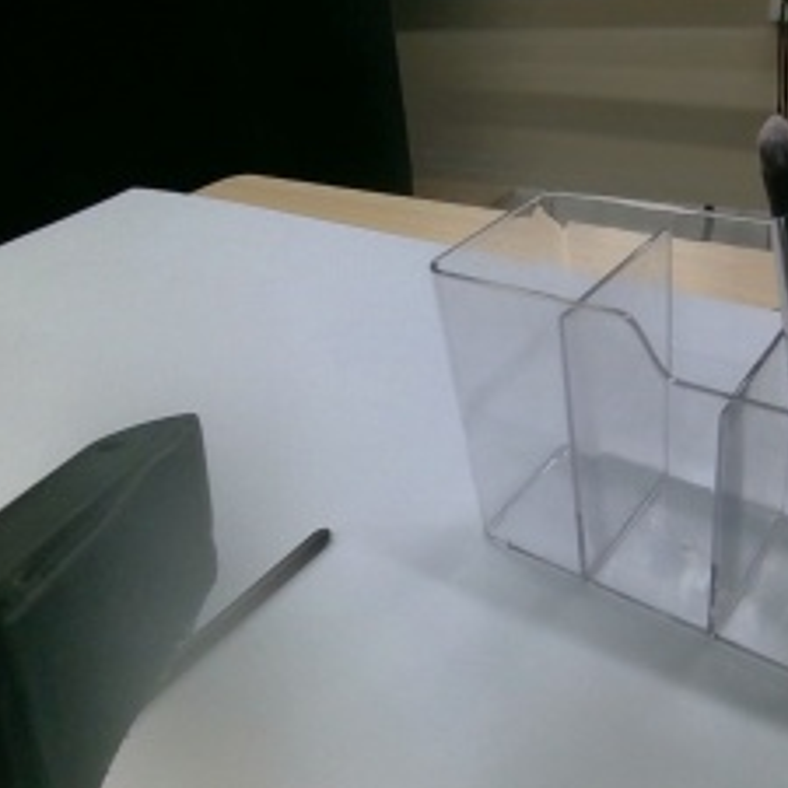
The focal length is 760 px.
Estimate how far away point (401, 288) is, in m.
0.419
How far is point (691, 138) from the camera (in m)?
1.456
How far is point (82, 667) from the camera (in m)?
0.062
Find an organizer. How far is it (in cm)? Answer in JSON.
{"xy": [635, 429], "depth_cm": 18.9}
